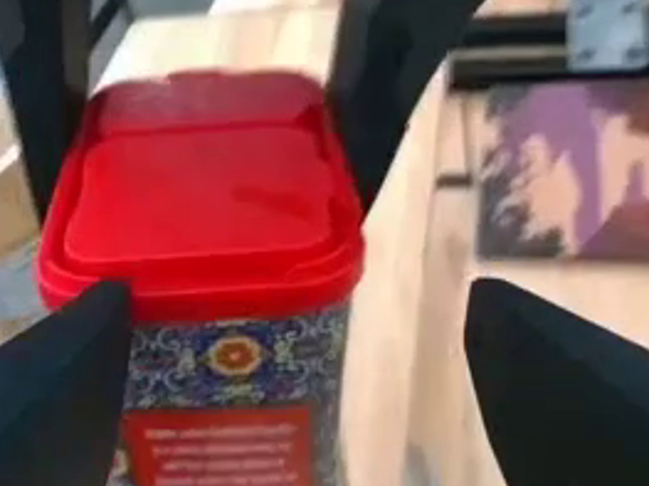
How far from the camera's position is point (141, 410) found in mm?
115

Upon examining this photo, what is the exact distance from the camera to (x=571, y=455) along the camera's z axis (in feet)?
0.29

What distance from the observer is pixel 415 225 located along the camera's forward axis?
1.108ft

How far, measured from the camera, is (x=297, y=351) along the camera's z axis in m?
0.11

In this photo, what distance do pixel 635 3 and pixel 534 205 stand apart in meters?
0.20

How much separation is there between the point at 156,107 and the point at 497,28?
53.6 centimetres

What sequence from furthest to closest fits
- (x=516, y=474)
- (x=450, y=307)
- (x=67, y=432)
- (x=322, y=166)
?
(x=450, y=307) > (x=322, y=166) > (x=516, y=474) > (x=67, y=432)

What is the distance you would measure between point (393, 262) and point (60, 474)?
0.26 metres

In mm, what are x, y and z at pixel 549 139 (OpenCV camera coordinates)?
(147, -70, 547)

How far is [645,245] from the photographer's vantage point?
483 millimetres

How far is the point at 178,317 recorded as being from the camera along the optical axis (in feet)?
0.35

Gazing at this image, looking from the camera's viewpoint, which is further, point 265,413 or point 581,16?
point 581,16

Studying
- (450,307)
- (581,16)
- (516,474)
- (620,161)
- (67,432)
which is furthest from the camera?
(581,16)

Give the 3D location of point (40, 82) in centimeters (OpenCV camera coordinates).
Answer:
(-4.6, -2.6, 12.5)

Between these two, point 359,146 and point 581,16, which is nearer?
point 359,146

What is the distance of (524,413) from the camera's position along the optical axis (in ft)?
0.32

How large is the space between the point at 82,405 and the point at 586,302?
16.79 inches

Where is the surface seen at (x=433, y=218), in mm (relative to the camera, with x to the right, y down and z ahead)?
(69, -17, 533)

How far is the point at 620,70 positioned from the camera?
57.7 cm

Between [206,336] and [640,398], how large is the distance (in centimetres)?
5.5

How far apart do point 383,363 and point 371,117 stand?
17.6 cm

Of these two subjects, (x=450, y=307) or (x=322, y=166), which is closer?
(x=322, y=166)

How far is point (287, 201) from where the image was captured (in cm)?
11.5
